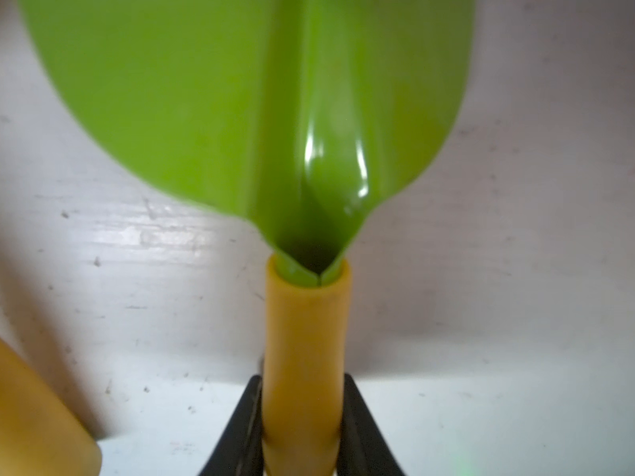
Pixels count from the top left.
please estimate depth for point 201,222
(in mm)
67 mm
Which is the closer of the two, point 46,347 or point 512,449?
point 46,347
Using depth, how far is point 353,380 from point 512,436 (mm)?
89 mm
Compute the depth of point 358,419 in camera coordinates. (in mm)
74 mm
